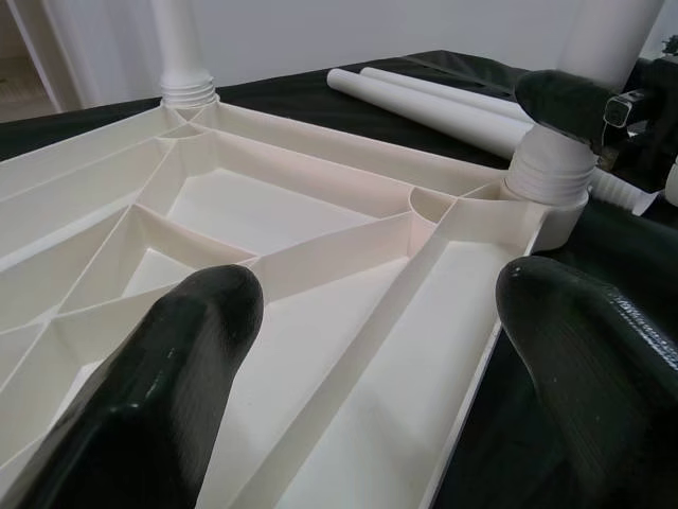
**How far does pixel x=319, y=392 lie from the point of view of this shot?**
Its depth is about 17.8 centimetres.

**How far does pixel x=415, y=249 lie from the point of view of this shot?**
Its depth is about 25.8 centimetres.

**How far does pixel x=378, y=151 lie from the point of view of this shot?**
Its depth is about 31.4 centimetres.

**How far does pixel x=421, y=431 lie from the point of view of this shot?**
Its depth is about 17.2 centimetres.

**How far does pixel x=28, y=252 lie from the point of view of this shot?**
Its depth is about 25.5 centimetres.

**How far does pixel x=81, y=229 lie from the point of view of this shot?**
Its depth is about 27.2 centimetres.

